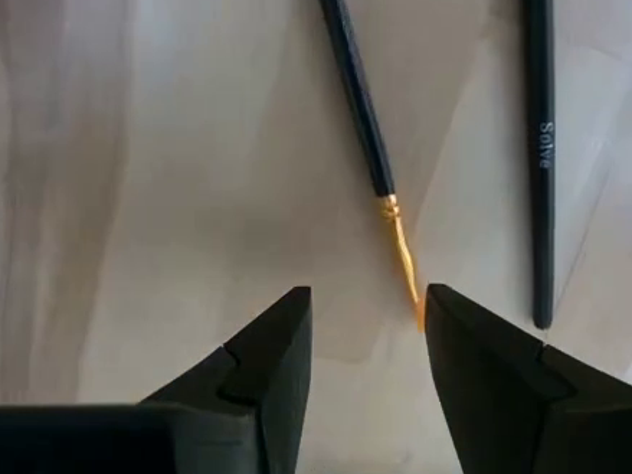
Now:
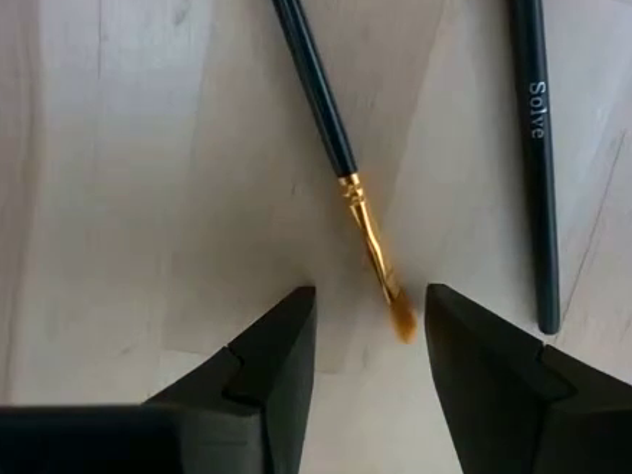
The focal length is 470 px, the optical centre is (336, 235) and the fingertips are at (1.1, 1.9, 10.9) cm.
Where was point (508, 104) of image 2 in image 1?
[522, 138]
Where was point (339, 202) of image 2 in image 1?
[377, 217]
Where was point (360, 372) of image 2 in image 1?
[384, 363]
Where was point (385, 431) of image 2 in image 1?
[401, 412]
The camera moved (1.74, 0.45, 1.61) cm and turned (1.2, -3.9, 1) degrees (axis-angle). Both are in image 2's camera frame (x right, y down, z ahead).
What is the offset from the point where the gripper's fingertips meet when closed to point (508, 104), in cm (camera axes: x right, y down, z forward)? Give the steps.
Match in image 1: (522, 138)
Lens distortion: small
With the camera's turn undone = (522, 138) rotated by (-1.2, 3.9, -1) degrees = (557, 142)
Parallax in x = 557 - 508 = 49 px
Pixels from centre = 557 - 336 = 221 px
Depth = (focal length * move right - pixels from centre * move ahead) / parallax = (470 * 1.74 - 221 * 1.61) / 49 = (817.8 - 355.81) / 49 = 461.99 / 49 = 9.4 cm
Right of the camera = (x - centre x) * depth / focal length = (508 - 336) * 9.4 / 470 = 3.4 cm
Down from the camera = (y - centre y) * depth / focal length = (104 - 235) * 9.4 / 470 = -2.6 cm
Offset = (right, down, depth) - fingertips = (3.4, -2.6, 9.4) - (1.1, 1.9, 10.9) = (2.3, -4.5, -1.5) cm
If I closed now, would that point be between the fingertips? no
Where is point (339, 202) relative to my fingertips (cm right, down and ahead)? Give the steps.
Match in image 1: (377, 217)
Lens distortion: small
With the camera's turn undone = (377, 217) rotated by (-1.2, 3.9, -1) degrees = (409, 226)
Parallax in x = 409 - 339 = 70 px
Pixels from centre = 409 - 336 = 73 px
Depth = (focal length * move right - pixels from centre * move ahead) / parallax = (470 * 1.74 - 73 * 1.61) / 70 = (817.8 - 117.53) / 70 = 700.27 / 70 = 10.0 cm
Right of the camera = (x - centre x) * depth / focal length = (339 - 336) * 10.0 / 470 = 0.1 cm
Down from the camera = (y - centre y) * depth / focal length = (202 - 235) * 10.0 / 470 = -0.7 cm
Offset = (right, down, depth) - fingertips = (0.1, -0.7, 10.0) - (1.1, 1.9, 10.9) = (-1.0, -2.6, -0.9) cm
If I closed now, would that point be between the fingertips? no
